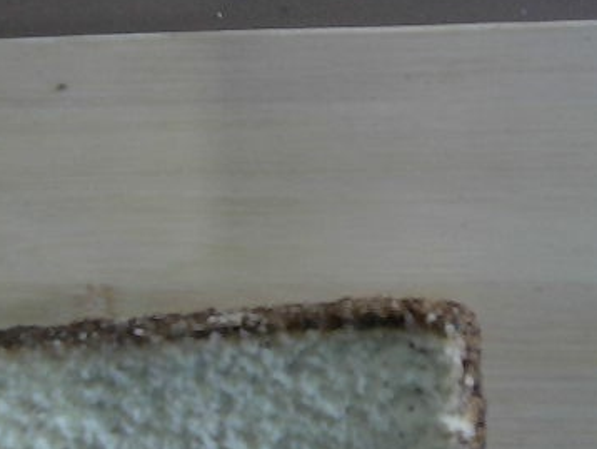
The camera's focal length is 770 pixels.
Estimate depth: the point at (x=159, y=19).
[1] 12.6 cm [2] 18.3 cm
2

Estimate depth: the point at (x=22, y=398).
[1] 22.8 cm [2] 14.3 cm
2

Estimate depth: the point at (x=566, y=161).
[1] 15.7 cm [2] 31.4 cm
1

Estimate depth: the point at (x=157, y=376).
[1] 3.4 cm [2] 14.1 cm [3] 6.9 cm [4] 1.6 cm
2

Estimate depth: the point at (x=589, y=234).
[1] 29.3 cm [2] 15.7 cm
2

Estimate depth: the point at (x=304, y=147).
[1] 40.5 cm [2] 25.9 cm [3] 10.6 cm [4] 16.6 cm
4

